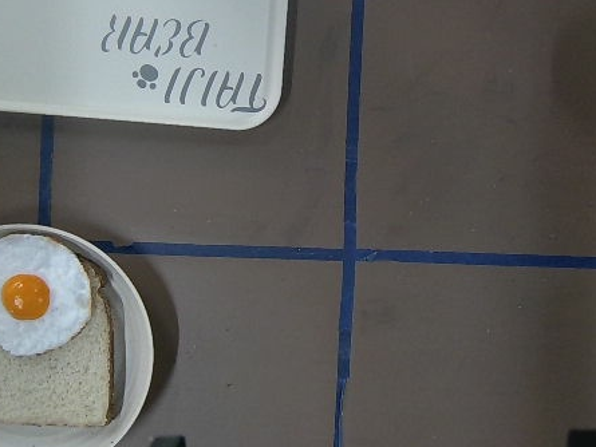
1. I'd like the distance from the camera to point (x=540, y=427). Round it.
51 cm
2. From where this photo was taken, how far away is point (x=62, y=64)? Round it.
50 cm
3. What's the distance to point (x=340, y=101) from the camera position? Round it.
50 cm
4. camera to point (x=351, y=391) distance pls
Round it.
51 cm
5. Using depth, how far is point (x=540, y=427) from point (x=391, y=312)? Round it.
16 cm
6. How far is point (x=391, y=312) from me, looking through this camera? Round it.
51 cm
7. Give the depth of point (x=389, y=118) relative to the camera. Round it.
50 cm
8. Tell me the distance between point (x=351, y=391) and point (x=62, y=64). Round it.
35 cm
